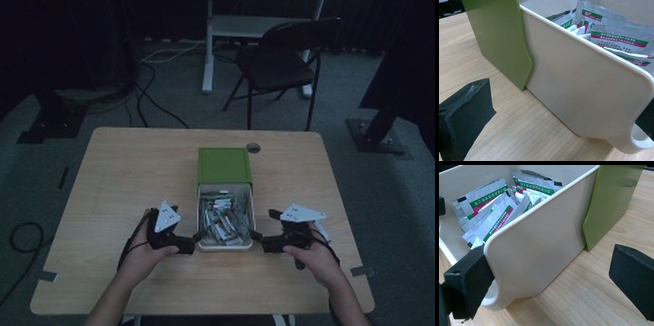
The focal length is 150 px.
- the green box at 610,202 camera distance (cm): 17.3
- the white drawer at 539,248 camera distance (cm): 10.8
- point 566,188 camera distance (cm): 10.9
